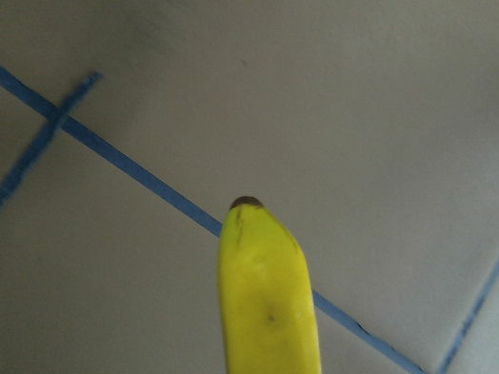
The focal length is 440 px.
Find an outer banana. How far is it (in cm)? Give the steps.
Pixel: (269, 331)
Opposite edges: (220, 306), (312, 297)
Span in pixels = √((312 - 220)² + (306 - 297)²) = 92 px
True span ≈ 3.2 cm
Depth = focal length × true span / span in pixels = 440 × 3.2 / 92 = 15.3 cm
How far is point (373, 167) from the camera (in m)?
0.377
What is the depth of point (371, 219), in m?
0.382
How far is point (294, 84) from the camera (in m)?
0.342
